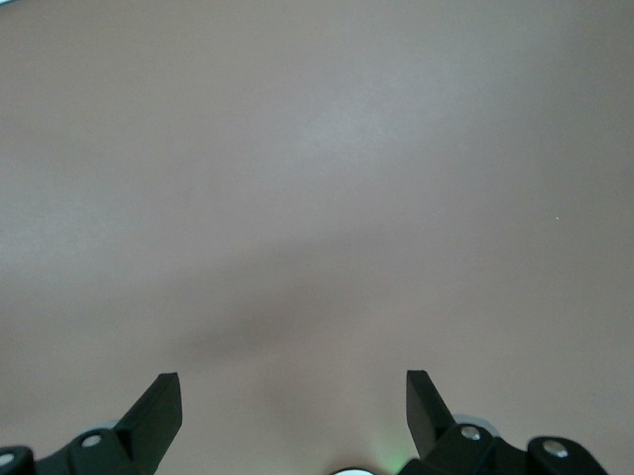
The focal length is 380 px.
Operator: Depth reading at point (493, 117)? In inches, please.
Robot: 24 inches.
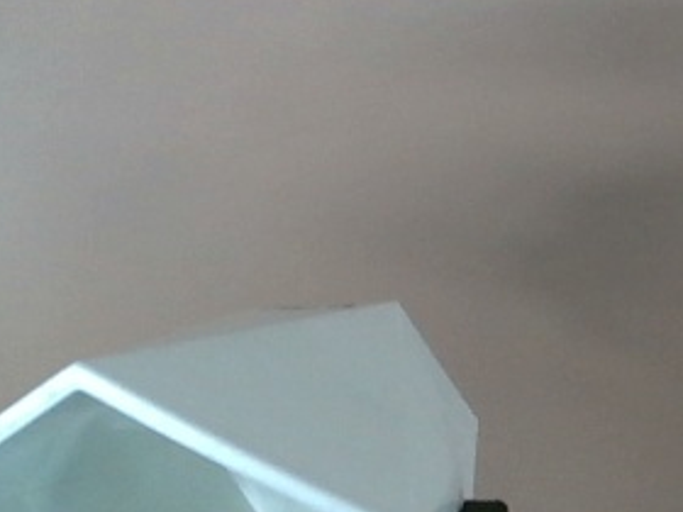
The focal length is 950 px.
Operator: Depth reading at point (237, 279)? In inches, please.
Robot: 21 inches.
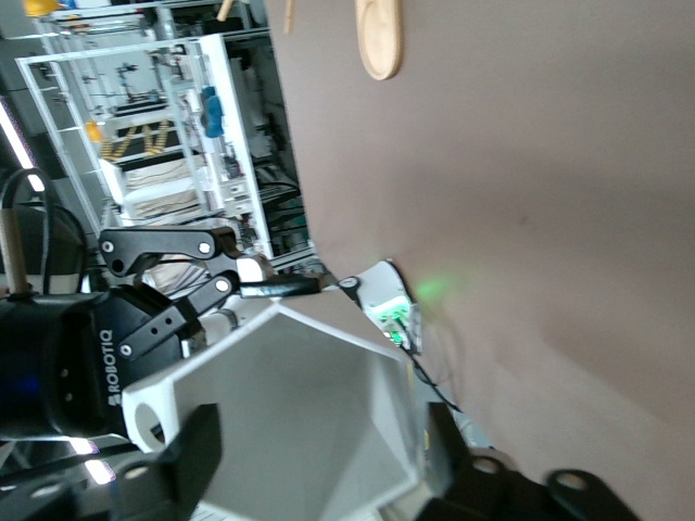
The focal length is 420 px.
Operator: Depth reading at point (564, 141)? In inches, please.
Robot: 19 inches.
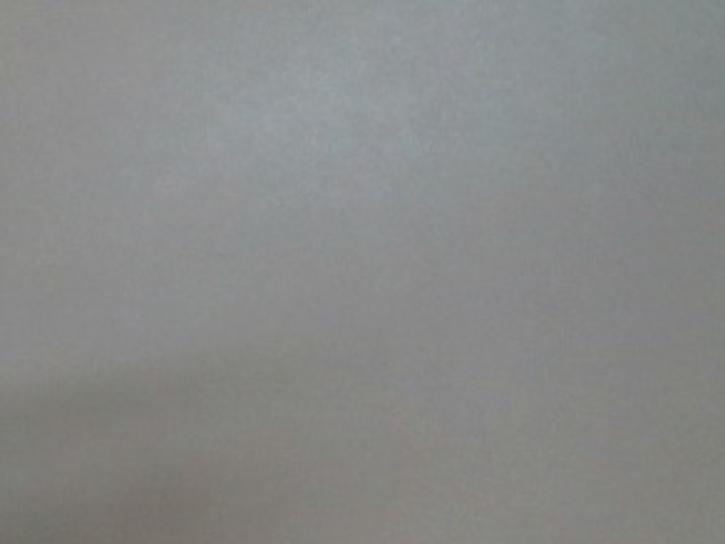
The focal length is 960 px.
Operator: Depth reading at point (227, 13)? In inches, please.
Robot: 25 inches.
